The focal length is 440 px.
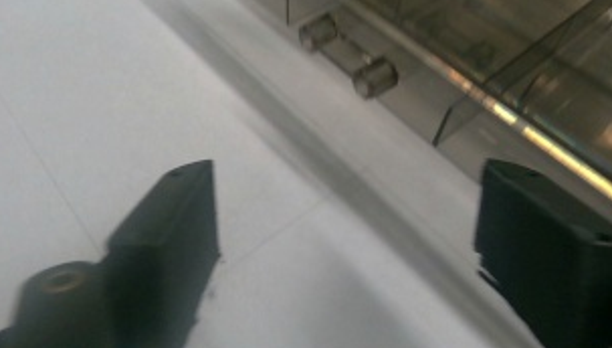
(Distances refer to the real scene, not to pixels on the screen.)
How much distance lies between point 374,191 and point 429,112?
0.138 feet

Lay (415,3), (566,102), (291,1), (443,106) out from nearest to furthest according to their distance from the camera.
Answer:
(443,106)
(291,1)
(566,102)
(415,3)

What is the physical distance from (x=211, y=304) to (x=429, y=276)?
7.1 cm

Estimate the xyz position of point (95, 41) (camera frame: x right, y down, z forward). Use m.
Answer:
(-0.096, -0.061, 0.199)

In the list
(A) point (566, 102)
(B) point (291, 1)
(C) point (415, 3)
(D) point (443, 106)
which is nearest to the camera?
(D) point (443, 106)

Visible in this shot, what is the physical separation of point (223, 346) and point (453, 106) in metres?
0.096

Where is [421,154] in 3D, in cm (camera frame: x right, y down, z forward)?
(4.6, -0.8, 17.4)

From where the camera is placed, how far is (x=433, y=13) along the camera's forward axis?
0.193m

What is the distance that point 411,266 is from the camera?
148mm

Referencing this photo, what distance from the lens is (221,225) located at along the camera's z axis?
0.151m

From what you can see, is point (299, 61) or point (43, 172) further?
point (299, 61)

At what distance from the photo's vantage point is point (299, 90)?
0.624 feet

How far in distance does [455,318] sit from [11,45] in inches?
8.41

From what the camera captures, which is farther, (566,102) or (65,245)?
(566,102)

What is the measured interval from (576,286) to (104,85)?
0.591 feet

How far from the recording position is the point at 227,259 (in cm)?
14.5

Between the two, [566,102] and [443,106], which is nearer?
[443,106]

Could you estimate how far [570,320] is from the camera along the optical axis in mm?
73

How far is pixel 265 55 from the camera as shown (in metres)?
0.202

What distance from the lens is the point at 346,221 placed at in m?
0.155

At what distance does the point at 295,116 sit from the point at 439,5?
0.277 feet

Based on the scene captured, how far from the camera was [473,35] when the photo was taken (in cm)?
19.0

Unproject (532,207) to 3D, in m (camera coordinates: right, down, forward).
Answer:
(0.041, 0.006, 0.080)
